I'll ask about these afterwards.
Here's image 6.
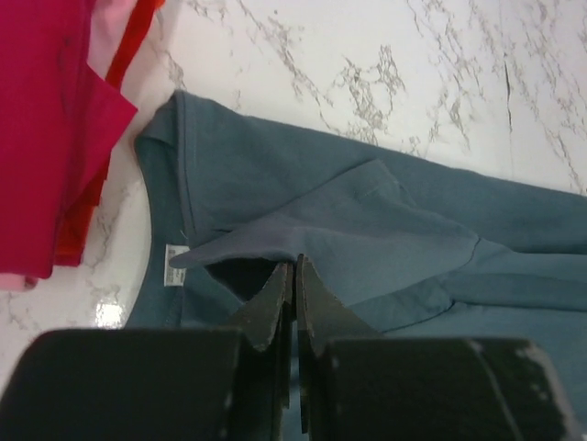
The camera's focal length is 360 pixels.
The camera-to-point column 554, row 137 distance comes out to 15.7 inches.
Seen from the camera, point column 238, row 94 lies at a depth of 11.1 inches.
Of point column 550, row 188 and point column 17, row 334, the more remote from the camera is point column 550, row 188.
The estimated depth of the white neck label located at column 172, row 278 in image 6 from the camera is 9.1 inches.
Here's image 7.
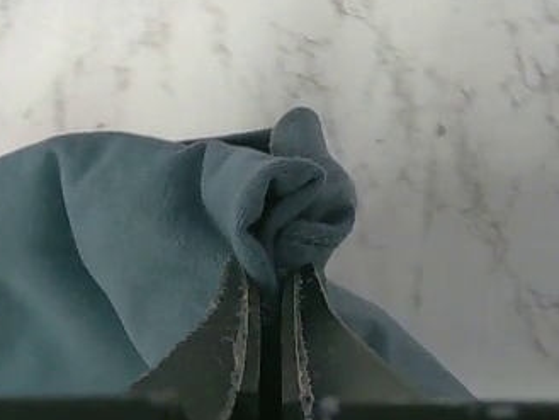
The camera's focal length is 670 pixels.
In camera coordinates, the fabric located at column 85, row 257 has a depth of 7.4 inches.
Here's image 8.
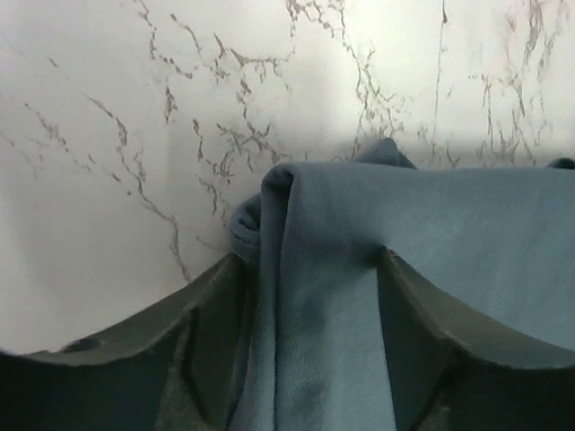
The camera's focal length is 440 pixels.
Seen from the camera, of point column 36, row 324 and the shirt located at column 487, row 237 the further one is the shirt located at column 487, row 237.
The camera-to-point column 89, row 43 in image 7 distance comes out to 22.5 inches.
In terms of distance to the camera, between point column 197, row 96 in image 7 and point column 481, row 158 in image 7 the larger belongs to point column 197, row 96 in image 7.
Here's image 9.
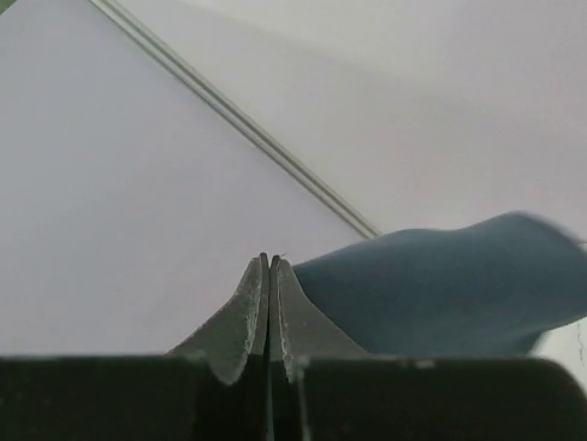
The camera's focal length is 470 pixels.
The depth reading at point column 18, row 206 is 31.1 inches.
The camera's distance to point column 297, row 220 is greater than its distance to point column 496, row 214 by 9.4 inches.
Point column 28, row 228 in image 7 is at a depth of 8.3 inches.
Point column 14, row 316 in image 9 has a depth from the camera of 30.6 inches.
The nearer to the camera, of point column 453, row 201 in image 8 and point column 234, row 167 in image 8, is point column 234, row 167 in image 8.
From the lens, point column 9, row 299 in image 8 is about 4.7 inches away.
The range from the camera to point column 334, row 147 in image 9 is 35.0 inches.
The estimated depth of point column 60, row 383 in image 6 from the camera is 1.2 inches.
